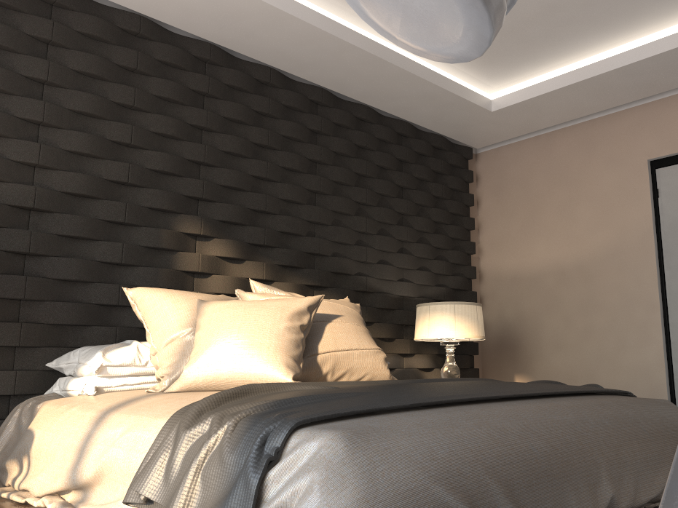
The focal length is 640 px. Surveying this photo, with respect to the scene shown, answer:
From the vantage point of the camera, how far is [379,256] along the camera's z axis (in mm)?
4362

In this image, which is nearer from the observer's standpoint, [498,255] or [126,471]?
[126,471]

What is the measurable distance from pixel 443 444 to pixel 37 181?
237 centimetres

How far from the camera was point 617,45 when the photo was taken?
3845 millimetres

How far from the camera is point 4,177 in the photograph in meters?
2.90

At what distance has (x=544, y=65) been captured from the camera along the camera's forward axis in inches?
163

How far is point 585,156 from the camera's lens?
4.56 meters

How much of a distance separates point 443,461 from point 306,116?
3.07m

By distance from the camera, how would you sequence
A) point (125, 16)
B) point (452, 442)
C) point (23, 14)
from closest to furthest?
point (452, 442)
point (23, 14)
point (125, 16)

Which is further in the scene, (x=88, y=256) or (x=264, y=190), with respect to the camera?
(x=264, y=190)

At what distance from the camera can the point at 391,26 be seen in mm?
235

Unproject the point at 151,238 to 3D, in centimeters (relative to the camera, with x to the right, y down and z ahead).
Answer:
(-92, -8, 330)

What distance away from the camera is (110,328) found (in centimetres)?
311

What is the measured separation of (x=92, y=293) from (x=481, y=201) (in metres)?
3.24

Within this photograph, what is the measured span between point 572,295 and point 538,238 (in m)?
0.53

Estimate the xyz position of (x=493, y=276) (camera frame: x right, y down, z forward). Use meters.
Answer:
(1.25, 0.19, 5.08)

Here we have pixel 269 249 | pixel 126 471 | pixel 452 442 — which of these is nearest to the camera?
pixel 452 442

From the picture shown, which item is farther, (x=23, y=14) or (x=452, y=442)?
(x=23, y=14)

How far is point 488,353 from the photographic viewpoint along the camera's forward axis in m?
5.03

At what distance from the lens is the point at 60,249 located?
119 inches

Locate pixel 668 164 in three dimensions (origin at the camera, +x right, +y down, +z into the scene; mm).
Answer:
(2221, -607, 4110)

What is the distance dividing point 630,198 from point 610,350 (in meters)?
1.06

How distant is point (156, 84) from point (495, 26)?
3.47 m
